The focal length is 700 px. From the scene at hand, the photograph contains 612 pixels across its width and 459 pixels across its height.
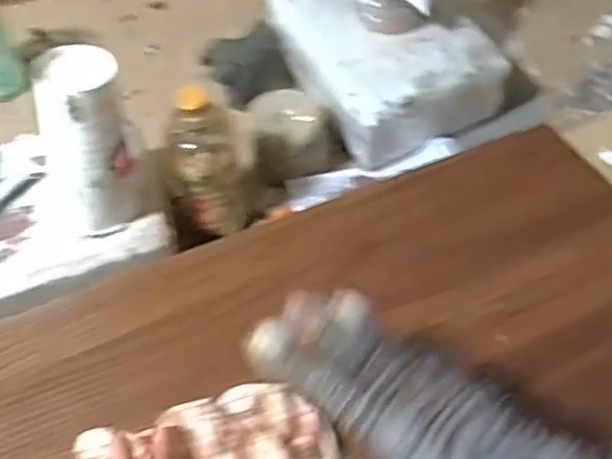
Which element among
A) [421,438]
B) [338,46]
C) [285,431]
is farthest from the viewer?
[338,46]

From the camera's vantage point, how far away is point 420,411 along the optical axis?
29.8cm

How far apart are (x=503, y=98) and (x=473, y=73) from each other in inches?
3.28

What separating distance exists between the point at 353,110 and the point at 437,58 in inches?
4.70

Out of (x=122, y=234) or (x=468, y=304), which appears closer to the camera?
(x=468, y=304)

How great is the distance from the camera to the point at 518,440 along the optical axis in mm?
293

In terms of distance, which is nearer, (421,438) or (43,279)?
(421,438)

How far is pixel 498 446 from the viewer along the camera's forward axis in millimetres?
291

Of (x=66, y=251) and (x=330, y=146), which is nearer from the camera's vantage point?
(x=66, y=251)

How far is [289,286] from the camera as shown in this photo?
1.751 feet

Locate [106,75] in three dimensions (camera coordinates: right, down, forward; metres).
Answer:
(-0.165, -0.128, 0.577)

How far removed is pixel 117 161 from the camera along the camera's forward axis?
0.645 meters

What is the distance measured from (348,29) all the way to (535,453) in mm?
667

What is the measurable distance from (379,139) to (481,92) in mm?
140

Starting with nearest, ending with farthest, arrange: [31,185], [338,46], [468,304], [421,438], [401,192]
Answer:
[421,438] → [468,304] → [401,192] → [31,185] → [338,46]

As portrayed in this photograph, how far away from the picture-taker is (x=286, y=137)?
2.651 feet

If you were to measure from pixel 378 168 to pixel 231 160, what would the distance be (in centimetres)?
23.0

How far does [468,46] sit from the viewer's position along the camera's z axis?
0.825 metres

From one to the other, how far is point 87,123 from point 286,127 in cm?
26.7

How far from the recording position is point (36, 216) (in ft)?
2.324

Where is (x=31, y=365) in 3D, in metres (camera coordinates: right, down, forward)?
(-0.202, 0.101, 0.522)

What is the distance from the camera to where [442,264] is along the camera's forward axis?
1.712 ft

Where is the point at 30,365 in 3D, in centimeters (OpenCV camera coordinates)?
(-20.4, 10.1, 52.2)
